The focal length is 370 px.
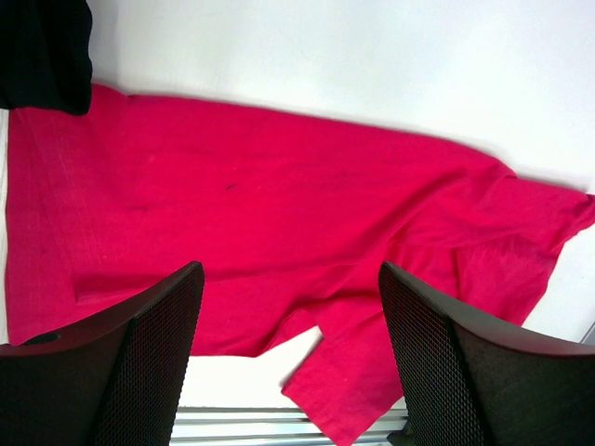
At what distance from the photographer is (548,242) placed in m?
0.50

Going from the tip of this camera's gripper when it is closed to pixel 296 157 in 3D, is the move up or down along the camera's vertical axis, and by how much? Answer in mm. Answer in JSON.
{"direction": "up", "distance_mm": 81}

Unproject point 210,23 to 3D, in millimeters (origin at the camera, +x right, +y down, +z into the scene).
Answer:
(-68, -155, 279)

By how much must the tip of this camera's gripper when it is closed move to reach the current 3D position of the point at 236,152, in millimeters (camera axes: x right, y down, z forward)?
(-51, -82, 173)

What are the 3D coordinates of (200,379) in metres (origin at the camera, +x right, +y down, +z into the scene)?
(-0.113, 0.178, 0.417)

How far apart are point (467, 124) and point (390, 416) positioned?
44.7 centimetres

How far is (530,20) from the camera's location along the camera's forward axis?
36.1cm

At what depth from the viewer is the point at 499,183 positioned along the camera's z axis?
423mm

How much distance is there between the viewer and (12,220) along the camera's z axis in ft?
0.95

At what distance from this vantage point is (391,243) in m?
0.41

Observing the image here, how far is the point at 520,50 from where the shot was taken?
0.37m

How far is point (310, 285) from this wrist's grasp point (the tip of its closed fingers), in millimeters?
263

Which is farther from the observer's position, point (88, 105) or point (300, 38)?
point (300, 38)

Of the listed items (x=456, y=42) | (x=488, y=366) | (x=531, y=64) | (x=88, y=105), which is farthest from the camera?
(x=531, y=64)

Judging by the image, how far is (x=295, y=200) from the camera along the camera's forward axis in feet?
1.18

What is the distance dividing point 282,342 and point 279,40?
1.032 feet

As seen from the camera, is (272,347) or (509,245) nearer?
(272,347)

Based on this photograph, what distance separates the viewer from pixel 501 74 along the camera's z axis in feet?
1.23

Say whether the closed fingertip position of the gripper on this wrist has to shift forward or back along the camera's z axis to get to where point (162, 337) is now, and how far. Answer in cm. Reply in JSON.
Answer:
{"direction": "back", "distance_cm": 4.8}

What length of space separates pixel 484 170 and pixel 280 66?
0.26 m

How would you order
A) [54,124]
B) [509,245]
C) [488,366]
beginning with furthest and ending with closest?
1. [509,245]
2. [54,124]
3. [488,366]

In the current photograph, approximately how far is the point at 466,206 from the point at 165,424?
0.40m

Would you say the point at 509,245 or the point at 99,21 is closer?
the point at 99,21

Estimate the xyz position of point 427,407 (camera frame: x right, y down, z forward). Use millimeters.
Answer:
(35, 50, 98)

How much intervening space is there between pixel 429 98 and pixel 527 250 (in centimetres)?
25.9

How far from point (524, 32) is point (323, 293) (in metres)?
0.34

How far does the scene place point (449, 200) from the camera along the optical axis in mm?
411
